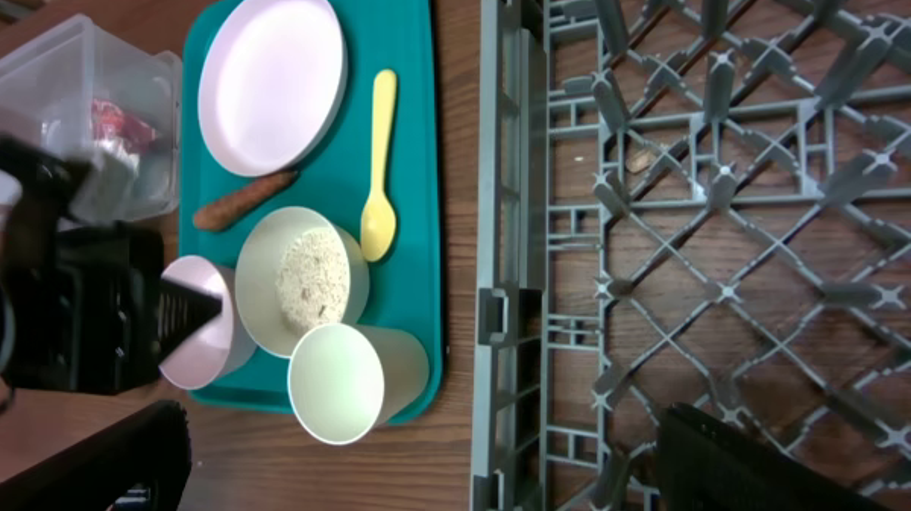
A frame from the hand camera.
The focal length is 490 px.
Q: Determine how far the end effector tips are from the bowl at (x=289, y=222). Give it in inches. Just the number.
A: 13.4
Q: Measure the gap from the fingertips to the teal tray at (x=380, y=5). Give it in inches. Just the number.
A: 16.3
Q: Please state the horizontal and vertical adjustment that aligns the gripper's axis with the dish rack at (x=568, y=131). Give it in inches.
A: 3.8 to the right, 0.3 up
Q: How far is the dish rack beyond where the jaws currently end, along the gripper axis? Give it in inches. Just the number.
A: 10.1
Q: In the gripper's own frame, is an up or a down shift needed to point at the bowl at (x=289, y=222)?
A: down
